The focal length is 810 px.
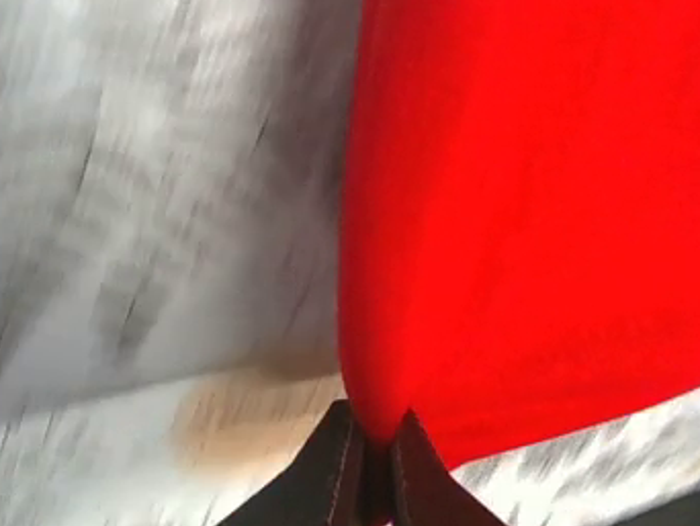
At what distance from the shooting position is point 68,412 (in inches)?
5.65

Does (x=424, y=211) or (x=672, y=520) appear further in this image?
(x=672, y=520)

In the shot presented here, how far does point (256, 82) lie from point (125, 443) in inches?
3.03

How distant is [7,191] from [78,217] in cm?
1.1

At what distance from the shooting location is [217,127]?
4.79 inches

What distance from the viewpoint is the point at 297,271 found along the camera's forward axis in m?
0.148

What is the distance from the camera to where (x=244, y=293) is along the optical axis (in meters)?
0.146

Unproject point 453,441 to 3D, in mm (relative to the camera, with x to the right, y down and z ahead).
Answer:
(25, 44, 193)

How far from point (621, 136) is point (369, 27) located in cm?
6.3

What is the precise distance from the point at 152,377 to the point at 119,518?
4.2 cm

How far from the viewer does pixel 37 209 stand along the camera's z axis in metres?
0.116

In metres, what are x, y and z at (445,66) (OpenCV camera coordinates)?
(0.015, -0.030, 0.127)

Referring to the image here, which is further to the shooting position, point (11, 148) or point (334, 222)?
point (334, 222)

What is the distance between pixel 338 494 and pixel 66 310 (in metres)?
0.059

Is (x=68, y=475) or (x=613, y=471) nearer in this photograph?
(x=68, y=475)

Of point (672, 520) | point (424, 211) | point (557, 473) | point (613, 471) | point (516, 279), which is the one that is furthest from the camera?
point (672, 520)

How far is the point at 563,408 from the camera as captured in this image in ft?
0.718

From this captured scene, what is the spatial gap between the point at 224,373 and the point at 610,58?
0.092 m

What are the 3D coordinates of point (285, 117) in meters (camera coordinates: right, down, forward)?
(-0.010, -0.022, 0.126)

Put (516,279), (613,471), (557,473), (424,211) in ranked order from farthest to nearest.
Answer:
(613,471) > (557,473) > (516,279) > (424,211)

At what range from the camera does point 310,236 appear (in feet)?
0.474

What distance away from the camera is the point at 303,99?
0.126 metres

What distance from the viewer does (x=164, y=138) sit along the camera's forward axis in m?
0.119
